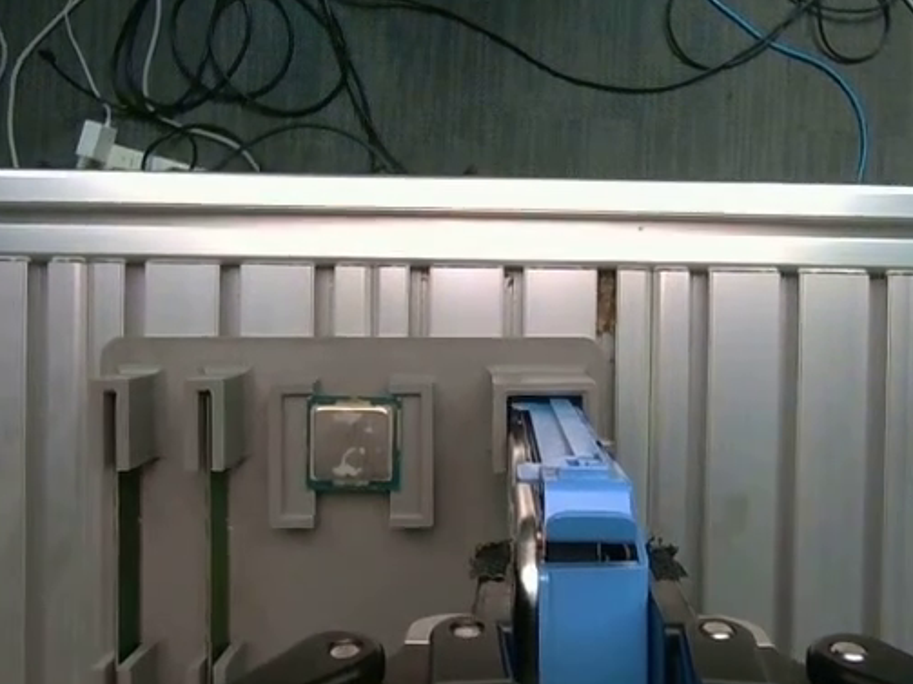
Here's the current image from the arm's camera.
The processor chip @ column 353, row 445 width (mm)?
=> 35 millimeters
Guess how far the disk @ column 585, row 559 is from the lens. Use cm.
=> 13.6 centimeters
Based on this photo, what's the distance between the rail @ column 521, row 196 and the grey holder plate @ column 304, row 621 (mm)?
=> 197 millimeters
